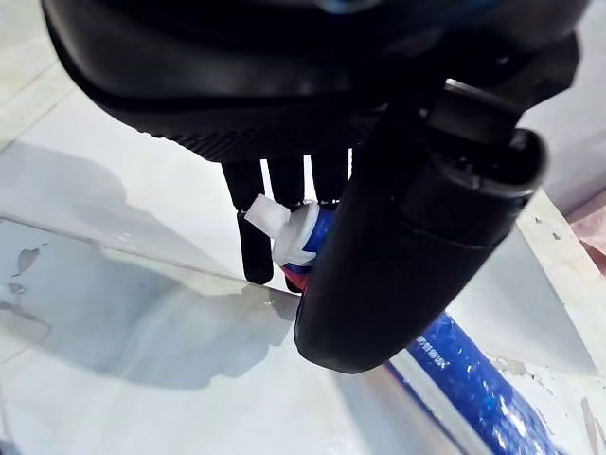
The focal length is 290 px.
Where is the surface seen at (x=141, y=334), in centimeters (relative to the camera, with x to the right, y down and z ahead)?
(-8.0, 4.3, 13.1)

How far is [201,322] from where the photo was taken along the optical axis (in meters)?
0.146

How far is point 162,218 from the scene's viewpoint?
7.16 inches

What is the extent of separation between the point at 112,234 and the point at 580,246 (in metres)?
0.691

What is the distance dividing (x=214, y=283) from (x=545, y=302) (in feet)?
1.394

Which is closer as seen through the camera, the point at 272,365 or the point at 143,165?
the point at 272,365

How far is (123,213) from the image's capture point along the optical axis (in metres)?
0.166

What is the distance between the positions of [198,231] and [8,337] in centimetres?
10.2

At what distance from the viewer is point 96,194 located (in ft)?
0.533

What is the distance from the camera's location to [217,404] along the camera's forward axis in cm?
13.1

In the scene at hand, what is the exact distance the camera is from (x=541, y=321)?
1.146 feet

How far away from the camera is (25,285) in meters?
0.119

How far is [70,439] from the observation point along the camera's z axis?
103 millimetres

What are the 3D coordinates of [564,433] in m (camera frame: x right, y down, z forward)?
(0.224, 0.176, 0.254)

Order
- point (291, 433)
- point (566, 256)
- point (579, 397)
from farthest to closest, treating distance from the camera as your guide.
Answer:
point (566, 256) → point (579, 397) → point (291, 433)

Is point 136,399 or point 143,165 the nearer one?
point 136,399

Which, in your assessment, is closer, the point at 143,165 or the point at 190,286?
the point at 190,286

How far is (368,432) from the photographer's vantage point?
160 mm

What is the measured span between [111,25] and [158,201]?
0.531 feet

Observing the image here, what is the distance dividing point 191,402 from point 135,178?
140mm

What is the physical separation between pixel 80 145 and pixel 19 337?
4.51 inches

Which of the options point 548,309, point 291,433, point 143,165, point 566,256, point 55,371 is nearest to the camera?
point 55,371

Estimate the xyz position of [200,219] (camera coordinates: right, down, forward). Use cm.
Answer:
(-8.1, -1.3, 19.8)
